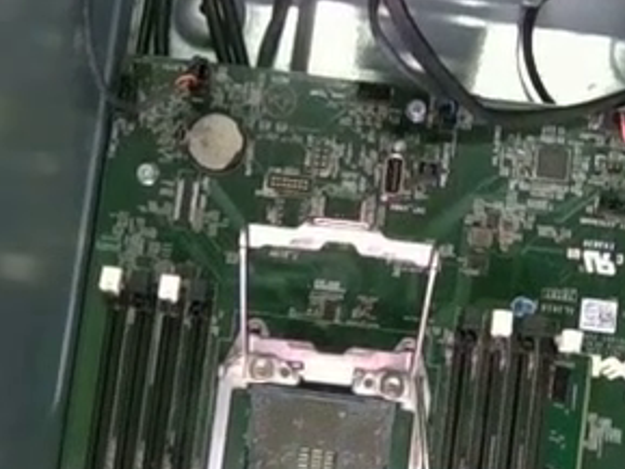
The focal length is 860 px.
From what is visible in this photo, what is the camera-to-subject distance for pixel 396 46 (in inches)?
13.23

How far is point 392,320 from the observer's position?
0.308 meters

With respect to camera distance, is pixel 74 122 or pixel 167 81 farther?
pixel 167 81

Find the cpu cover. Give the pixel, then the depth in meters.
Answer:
[338,364], 0.301 meters

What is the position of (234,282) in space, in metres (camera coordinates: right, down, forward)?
(-0.028, 0.017, 0.311)

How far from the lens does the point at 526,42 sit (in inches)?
12.63

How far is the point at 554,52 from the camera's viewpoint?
1.076 ft

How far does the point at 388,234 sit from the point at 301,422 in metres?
0.074

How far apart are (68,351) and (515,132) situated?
0.179 m

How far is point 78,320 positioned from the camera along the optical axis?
30.9cm

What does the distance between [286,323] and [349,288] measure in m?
0.026

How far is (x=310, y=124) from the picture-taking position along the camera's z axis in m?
0.316

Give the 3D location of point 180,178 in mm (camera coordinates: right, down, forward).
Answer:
(-48, -21, 315)

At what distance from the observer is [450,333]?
0.306 metres

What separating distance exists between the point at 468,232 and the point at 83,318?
14.2 cm

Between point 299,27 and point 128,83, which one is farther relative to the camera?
point 299,27

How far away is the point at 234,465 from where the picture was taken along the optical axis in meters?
0.304

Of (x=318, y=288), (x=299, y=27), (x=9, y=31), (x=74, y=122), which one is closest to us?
(x=9, y=31)
